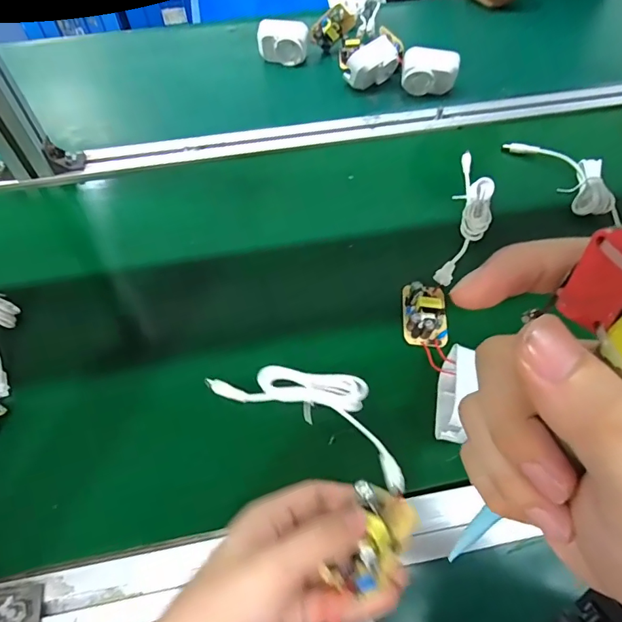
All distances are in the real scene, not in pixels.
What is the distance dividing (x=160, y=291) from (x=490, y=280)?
16.21 inches

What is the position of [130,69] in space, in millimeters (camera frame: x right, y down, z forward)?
(-280, -375, 707)

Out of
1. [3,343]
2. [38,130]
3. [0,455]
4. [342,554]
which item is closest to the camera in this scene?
[342,554]

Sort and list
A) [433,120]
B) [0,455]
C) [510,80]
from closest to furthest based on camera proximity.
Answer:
[0,455], [433,120], [510,80]

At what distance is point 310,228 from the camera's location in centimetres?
55.4

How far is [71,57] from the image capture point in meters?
0.720

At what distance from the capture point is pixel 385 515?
10.46 inches

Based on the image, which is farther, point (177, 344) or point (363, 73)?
point (363, 73)

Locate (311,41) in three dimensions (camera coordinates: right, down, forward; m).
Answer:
(0.001, -0.394, 0.666)

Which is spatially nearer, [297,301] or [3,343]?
[3,343]

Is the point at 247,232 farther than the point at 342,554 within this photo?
Yes

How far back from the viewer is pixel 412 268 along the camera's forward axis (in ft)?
1.709

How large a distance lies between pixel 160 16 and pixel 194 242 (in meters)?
2.143

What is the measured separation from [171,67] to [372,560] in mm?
726

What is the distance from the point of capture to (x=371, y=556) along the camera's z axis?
0.249 metres

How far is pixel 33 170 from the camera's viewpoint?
50.5 cm

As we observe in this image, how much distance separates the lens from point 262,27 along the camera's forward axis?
2.113 ft

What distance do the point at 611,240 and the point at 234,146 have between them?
48.8cm

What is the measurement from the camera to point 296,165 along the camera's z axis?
1.782 ft

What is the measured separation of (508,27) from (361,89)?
35.7cm

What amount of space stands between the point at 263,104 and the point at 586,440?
2.074 feet

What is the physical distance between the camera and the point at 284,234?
554mm

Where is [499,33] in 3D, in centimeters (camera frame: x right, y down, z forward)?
(32.4, -47.6, 78.3)
